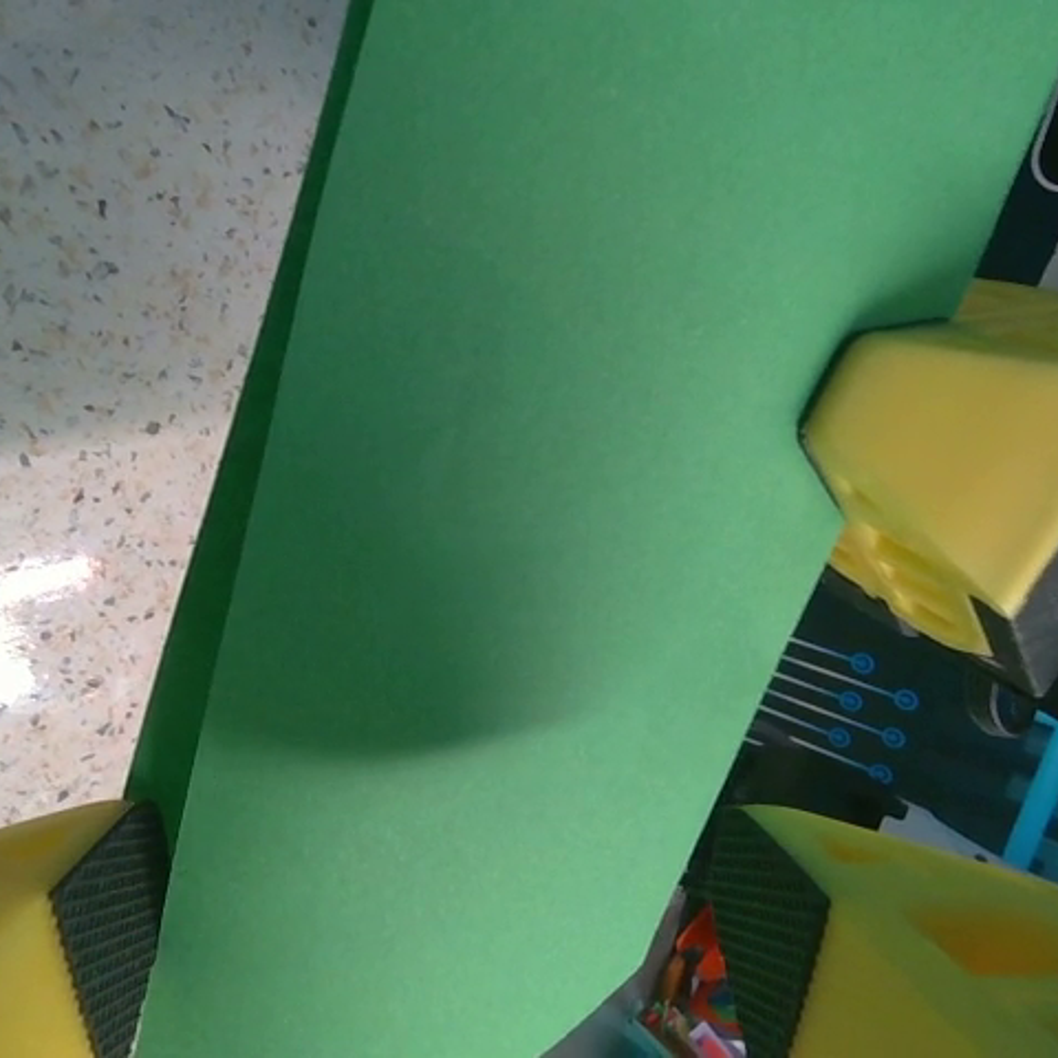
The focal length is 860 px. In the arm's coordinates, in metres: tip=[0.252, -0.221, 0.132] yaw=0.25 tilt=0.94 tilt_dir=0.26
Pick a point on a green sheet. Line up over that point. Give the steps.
Green sheet: pixel (516, 583)
Spot straight below the gripper: (377, 809)
Error right in the image: about 0.016 m
Error up in the image: about 0.025 m
Image right, in the arm's axes = (cos(yaw), sin(yaw)) = (cos(0.25), sin(0.25)) = (0.969, 0.247)
Image up, in the arm's axes = (-sin(yaw), cos(yaw)) = (-0.247, 0.969)
Move = error right * image right + error up * image up = 0.016 * (0.969, 0.247) + 0.025 * (-0.247, 0.969) = (0.009, 0.028) m
Goal = tip + move = (0.252, -0.221) + (0.009, 0.028) = (0.261, -0.193) m
Length of the move = sqrt(0.009^2 + 0.028^2) = 0.029 m
Already lined up (within 0.02 m)? 0.029 >= 0.02, so no
